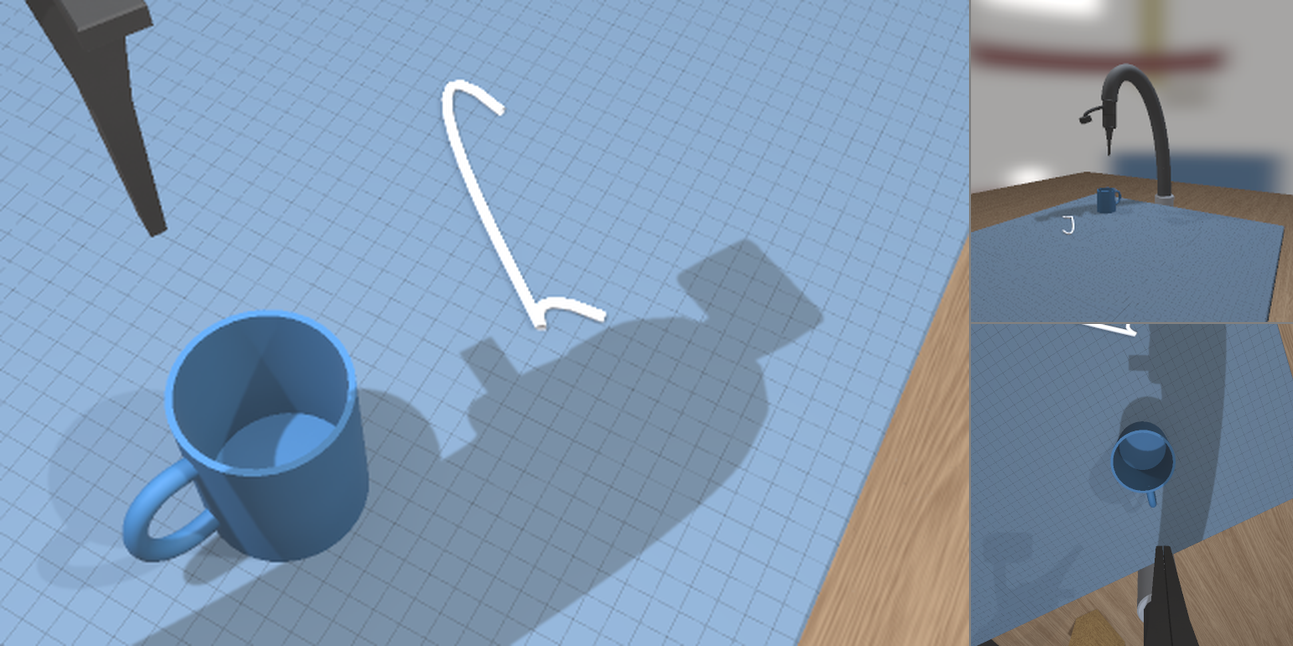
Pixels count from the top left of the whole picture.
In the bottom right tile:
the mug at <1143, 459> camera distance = 0.360 meters
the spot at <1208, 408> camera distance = 0.333 meters
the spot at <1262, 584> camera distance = 1.486 meters
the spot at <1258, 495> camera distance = 0.378 meters
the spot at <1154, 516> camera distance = 0.398 meters
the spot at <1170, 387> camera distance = 0.326 meters
